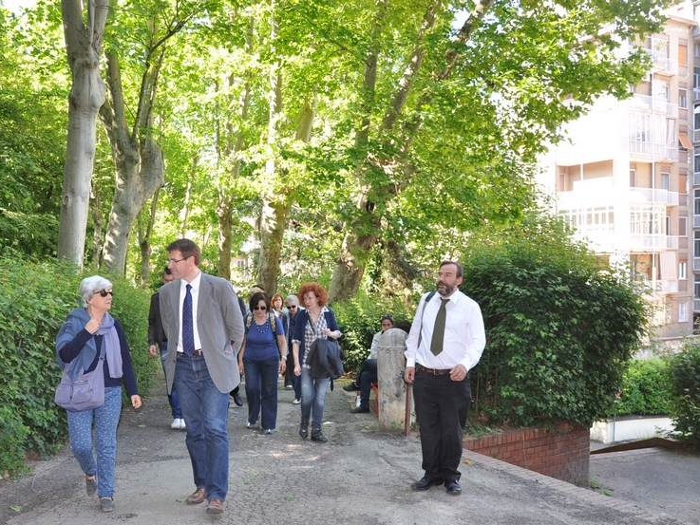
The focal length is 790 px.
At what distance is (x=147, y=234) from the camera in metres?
38.6

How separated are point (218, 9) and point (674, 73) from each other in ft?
129

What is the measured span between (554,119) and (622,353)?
31.5 ft

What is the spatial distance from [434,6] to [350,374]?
31.2 ft

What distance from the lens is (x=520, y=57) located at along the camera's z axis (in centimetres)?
1923

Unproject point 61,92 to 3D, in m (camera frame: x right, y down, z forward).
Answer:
(-8.23, -4.85, 22.60)

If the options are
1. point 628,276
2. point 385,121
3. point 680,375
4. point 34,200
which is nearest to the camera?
point 628,276

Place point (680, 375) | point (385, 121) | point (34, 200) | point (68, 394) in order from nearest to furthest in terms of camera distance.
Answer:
point (68, 394) < point (680, 375) < point (385, 121) < point (34, 200)

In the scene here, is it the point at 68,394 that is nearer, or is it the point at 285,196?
the point at 68,394

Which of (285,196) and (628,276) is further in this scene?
(285,196)

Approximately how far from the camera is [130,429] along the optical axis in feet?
34.0

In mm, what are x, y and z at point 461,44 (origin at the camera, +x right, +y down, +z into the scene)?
(2679, -5267, 19149)

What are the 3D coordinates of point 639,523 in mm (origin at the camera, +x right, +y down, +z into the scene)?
(2489, 2244, 6828)

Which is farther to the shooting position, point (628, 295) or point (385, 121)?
point (385, 121)

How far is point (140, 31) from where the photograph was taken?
60.7ft

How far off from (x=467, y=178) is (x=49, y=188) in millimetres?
14067

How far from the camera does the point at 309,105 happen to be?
25153mm

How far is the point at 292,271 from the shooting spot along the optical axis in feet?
116

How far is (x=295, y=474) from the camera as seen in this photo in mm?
8014

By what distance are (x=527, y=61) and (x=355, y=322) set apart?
7491 mm

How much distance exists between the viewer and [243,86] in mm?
27395

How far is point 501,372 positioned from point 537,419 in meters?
0.82

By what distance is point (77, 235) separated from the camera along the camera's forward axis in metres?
12.7
